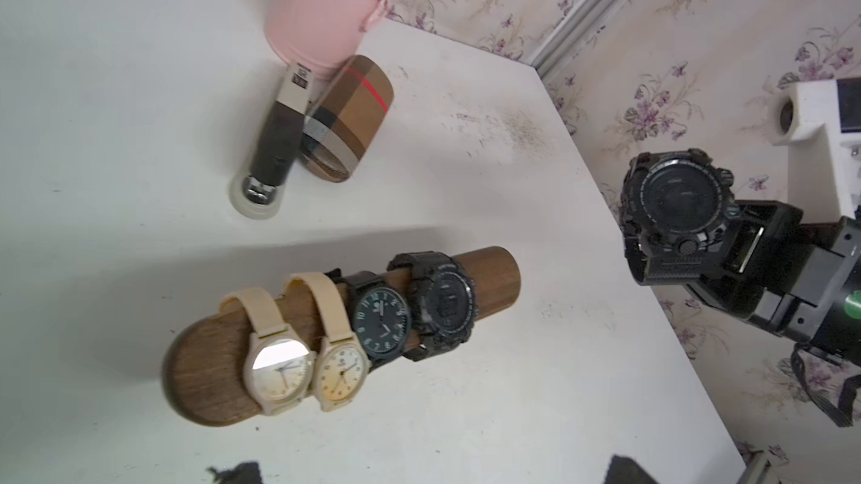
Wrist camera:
teleop check: sideways distance from claw to the stand at x=490, y=277?
right by 1.7 inches
How far forward, along the gripper's axis, is the stand at x=490, y=277 from the tips of the jaws?
about 8.4 inches
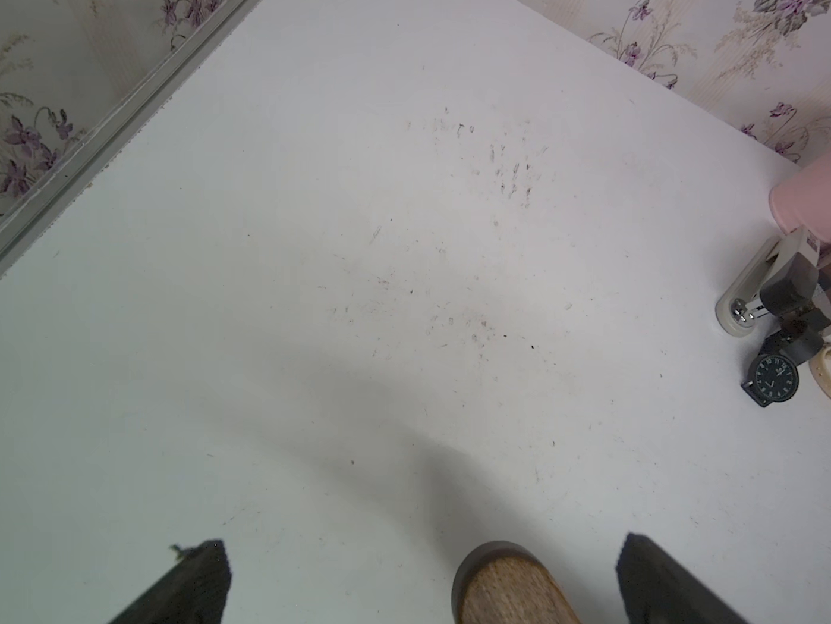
teleop check: sideways distance from claw to the black round-faced watch at x=776, y=376?
right by 12.2 inches
How far forward, along the gripper's axis, is the black round-faced watch at x=776, y=376 from the tips of the jaws?
about 9.3 inches
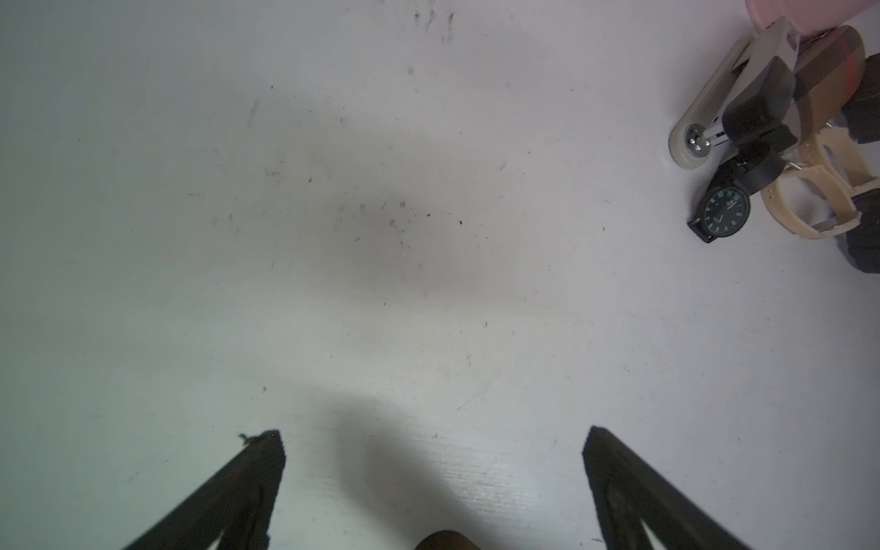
teleop check: sideways distance from claw to the black-faced watch at x=723, y=214?
right by 9.6 inches
How far forward, along the gripper's axis, is the black-faced watch at x=723, y=214 from the tips of the jaws?
about 7.4 inches
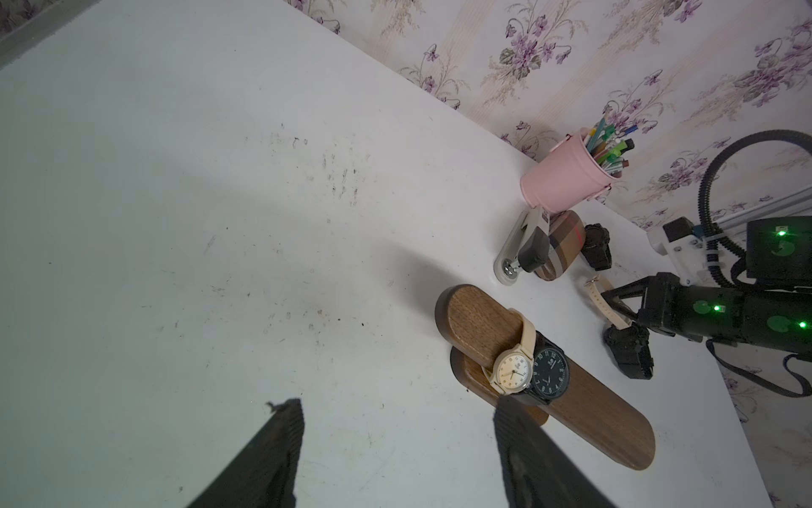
teleop check: sideways distance from claw to the dark-dialled watch at x=547, y=374?
right by 4.9 inches
How far forward, along the gripper's axis, is the cream watch at x=508, y=372 from the tips of the jaws?
about 4.0 inches
